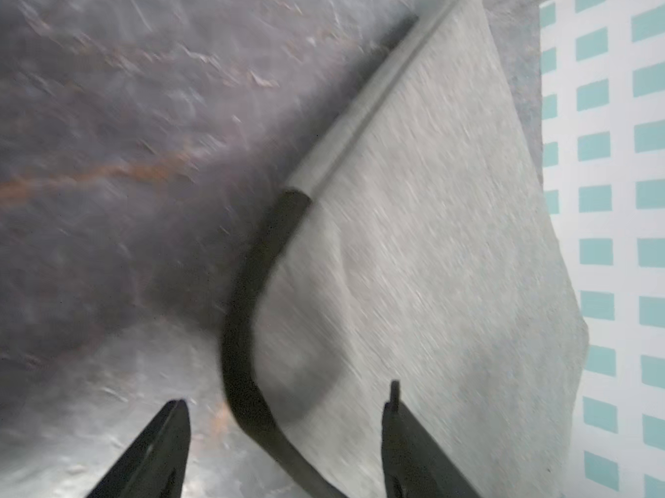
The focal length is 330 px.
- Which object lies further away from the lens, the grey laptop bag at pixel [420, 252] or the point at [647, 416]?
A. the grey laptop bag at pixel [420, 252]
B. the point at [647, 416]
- B
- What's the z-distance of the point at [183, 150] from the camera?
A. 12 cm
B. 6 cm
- A
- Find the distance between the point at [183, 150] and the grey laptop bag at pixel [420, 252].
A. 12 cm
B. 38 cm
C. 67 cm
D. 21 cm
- A
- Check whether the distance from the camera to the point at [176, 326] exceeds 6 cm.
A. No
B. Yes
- B
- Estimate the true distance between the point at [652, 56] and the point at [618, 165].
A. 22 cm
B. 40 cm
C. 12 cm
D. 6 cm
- C
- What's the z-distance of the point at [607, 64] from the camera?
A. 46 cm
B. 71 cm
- A
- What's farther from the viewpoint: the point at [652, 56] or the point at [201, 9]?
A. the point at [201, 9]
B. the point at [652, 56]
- B
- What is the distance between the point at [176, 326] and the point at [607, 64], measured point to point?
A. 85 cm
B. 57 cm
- B
